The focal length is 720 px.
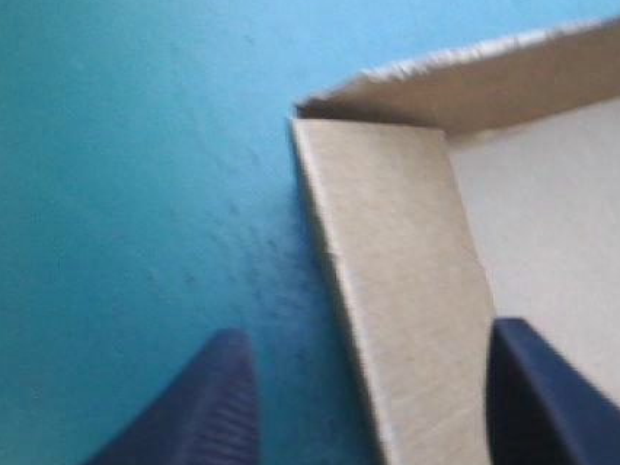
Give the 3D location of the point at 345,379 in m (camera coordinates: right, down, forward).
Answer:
(0.016, 0.065, 0.323)

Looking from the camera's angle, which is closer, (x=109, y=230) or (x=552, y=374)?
(x=552, y=374)

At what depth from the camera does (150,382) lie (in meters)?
0.325

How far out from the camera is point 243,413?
10.9cm

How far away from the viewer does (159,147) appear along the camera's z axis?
1.092 feet

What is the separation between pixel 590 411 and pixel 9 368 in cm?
29.1

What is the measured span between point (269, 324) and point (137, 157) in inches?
3.81

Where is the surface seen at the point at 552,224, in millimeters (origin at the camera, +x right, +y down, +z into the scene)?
(113, -4, 330)

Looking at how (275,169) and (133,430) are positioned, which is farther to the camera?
(275,169)

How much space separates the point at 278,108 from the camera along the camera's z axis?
0.335 m

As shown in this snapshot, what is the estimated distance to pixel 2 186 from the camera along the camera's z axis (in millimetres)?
332

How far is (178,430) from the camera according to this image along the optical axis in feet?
0.288

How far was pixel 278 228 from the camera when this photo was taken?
0.330m

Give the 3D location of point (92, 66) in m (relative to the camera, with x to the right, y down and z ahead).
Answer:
(-0.099, -0.077, 0.336)

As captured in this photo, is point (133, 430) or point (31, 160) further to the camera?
point (31, 160)

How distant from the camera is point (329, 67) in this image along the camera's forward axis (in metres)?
0.336

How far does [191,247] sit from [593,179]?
0.190 metres

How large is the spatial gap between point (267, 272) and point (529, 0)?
183 millimetres

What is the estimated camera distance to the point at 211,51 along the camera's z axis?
1.106 feet

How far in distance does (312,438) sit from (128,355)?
8.8 centimetres

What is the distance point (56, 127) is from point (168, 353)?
0.114m
